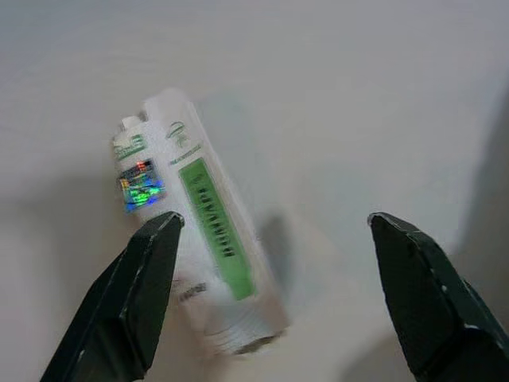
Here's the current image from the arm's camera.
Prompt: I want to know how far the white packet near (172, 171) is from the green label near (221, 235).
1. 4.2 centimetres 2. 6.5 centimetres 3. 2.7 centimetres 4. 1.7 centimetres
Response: 1

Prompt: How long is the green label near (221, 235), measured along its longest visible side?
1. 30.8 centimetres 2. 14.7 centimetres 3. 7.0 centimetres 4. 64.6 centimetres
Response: 3

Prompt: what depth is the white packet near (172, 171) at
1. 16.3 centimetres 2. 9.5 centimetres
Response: 1

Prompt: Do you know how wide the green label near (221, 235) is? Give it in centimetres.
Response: 1.4 centimetres.

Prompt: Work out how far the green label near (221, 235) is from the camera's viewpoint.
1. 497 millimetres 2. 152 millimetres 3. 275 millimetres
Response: 2

